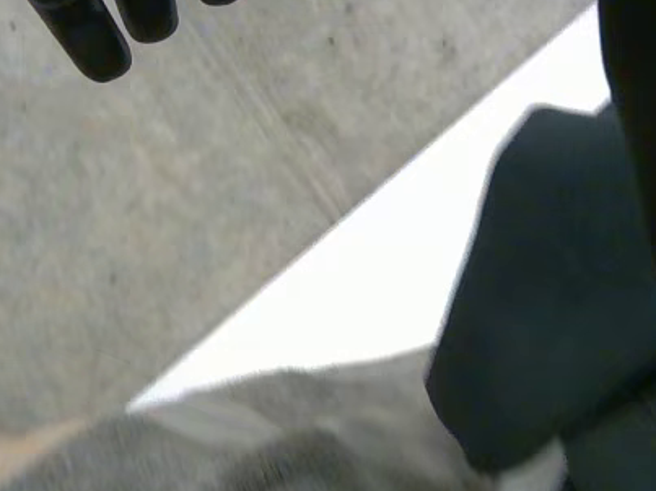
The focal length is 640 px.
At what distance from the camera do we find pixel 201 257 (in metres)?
0.61

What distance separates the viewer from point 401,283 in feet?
1.54

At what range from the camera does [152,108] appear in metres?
0.57

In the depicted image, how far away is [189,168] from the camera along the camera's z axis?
597 mm

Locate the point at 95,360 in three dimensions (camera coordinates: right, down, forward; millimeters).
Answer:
(-212, 104, 587)

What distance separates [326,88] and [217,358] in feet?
0.93

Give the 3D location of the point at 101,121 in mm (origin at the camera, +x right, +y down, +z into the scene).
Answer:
(-198, -109, 559)

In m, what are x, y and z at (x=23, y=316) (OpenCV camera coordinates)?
(-0.263, 0.061, 0.558)

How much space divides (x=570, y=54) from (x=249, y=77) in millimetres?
336

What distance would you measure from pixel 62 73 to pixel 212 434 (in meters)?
0.37

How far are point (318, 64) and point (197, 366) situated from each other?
313 mm

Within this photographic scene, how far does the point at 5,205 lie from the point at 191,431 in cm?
32.8

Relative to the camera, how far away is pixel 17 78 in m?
0.53

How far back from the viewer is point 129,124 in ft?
1.87

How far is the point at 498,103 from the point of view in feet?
2.17

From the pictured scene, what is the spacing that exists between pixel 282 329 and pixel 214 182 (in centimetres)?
16.6

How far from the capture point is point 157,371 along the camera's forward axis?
0.61 m

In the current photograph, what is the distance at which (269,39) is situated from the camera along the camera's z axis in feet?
2.00
